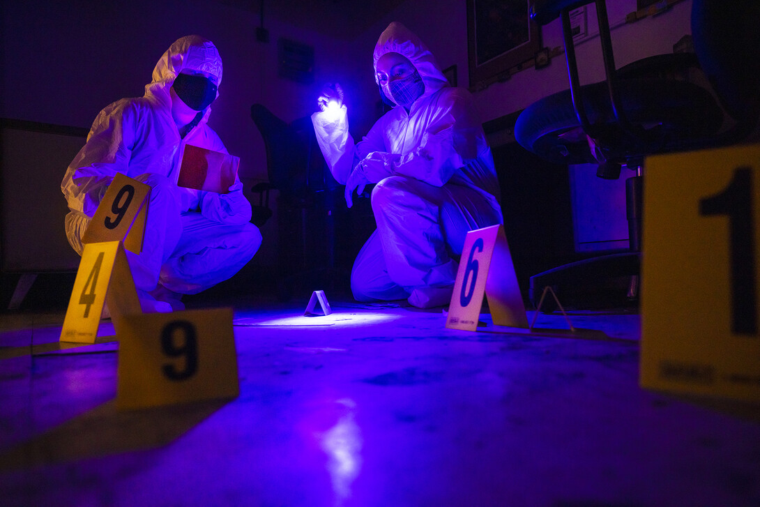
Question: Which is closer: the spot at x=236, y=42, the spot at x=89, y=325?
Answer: the spot at x=89, y=325

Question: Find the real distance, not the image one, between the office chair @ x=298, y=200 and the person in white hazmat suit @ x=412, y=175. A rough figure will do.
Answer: 0.9 m

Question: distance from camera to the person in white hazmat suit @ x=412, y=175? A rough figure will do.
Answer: 1.7 m

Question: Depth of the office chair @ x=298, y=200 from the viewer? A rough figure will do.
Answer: 2.4 m

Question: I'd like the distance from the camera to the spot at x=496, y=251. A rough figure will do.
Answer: 1.1 m

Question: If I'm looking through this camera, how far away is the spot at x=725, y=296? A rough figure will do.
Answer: 0.6 m

